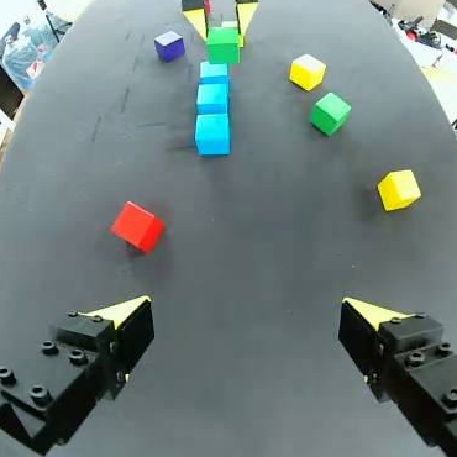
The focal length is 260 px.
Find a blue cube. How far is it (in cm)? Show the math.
Position in the image: (213, 130)
Opposite edges: (212, 115), (212, 155)
Size in pixels = 155 - 115 = 40 px
True size ≈ 3.9 cm
Depth = focal length * true size / size in pixels = 260 * 3.9 / 40 = 25.4 cm
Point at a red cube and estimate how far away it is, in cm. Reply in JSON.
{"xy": [136, 225], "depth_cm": 20.2}
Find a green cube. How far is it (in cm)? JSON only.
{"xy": [330, 111], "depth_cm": 24.5}
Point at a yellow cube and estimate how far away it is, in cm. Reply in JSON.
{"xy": [399, 192], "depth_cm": 21.5}
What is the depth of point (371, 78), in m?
0.309
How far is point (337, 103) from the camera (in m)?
0.251
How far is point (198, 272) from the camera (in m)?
0.219
